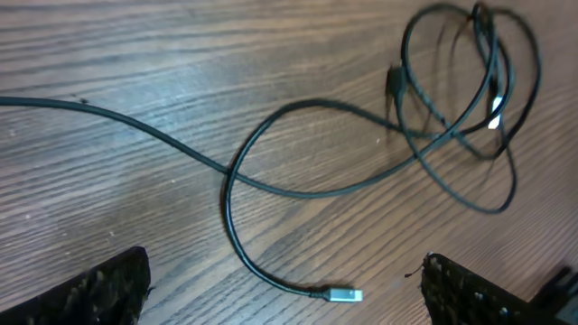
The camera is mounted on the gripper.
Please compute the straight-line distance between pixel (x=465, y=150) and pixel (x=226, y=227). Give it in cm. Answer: 23.6 cm
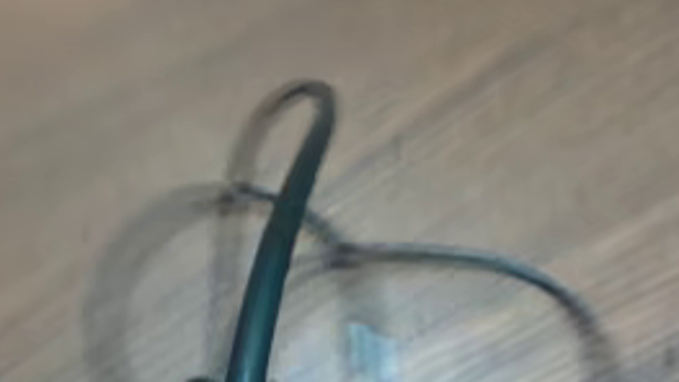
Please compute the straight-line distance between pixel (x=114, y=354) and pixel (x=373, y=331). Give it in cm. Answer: 11.9 cm
